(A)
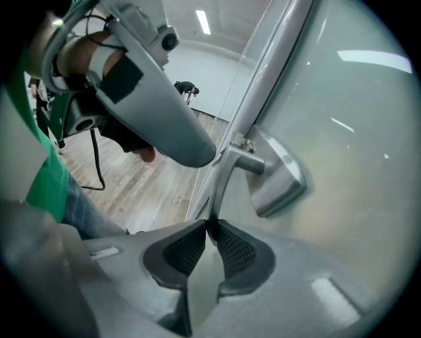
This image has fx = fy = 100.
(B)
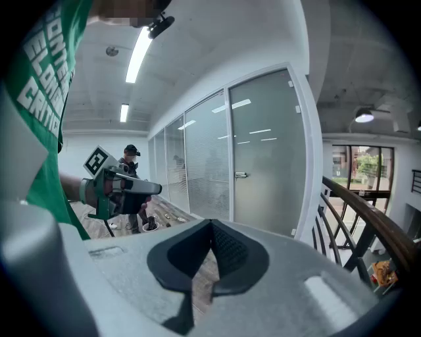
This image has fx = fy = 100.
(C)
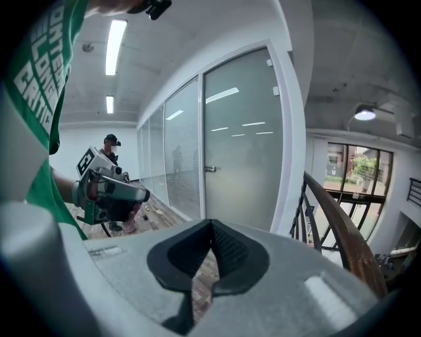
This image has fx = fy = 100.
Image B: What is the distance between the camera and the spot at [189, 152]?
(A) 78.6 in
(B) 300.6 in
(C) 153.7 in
(A) 78.6 in
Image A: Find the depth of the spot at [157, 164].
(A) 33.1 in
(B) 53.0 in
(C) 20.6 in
(B) 53.0 in
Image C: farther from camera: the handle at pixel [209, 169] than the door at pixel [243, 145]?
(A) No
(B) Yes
(B) Yes
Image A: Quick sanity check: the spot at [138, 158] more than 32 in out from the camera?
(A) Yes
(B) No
(A) Yes
